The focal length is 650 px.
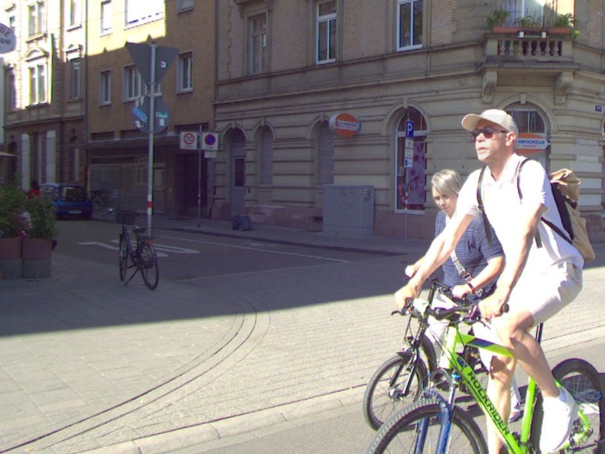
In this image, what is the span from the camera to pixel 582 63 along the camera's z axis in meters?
15.9

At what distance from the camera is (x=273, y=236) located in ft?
63.9

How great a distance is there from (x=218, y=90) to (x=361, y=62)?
739 centimetres

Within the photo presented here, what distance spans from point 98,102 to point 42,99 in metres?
6.59

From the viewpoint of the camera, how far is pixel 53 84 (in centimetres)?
3543

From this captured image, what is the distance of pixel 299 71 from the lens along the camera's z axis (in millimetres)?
21830

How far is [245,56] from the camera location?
943 inches

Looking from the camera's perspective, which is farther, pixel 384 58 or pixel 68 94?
pixel 68 94

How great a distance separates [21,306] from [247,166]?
1613cm

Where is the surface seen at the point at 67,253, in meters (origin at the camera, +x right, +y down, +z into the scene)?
(-5.36, 0.55, 15.61)

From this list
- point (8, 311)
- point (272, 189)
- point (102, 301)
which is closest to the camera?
point (8, 311)

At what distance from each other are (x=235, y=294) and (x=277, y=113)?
1378cm

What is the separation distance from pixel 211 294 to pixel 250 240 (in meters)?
9.35

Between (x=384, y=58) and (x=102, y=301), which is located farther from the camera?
(x=384, y=58)

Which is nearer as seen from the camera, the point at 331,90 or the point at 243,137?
the point at 331,90

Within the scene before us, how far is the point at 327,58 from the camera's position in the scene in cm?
2112

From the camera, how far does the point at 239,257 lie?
14273 millimetres

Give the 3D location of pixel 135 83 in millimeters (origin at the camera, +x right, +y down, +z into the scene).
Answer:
(-7749, -6539, 31094)

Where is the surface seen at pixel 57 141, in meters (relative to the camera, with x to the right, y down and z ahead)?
(-12.67, -4.35, 35.17)

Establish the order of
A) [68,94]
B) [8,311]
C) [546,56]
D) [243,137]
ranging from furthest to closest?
[68,94] > [243,137] > [546,56] > [8,311]

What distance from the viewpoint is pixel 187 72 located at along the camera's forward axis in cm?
2692

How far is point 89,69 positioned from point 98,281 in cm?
2491

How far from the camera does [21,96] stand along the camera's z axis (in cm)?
3874
